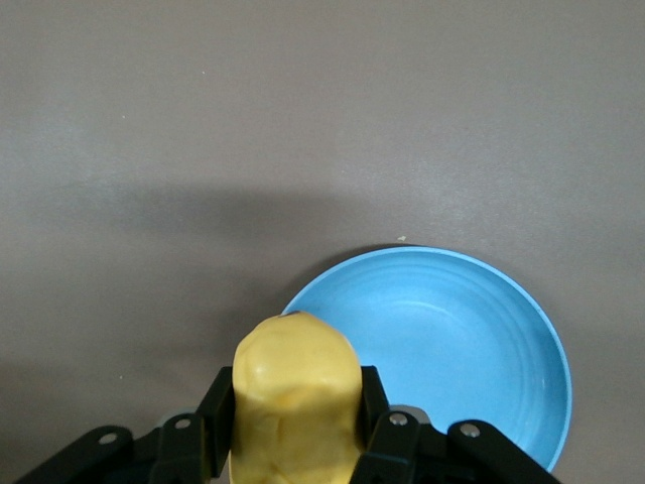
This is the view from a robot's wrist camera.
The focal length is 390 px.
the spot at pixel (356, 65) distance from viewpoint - 251 millimetres
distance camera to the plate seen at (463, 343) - 255 millimetres
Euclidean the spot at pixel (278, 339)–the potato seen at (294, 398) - 20 millimetres
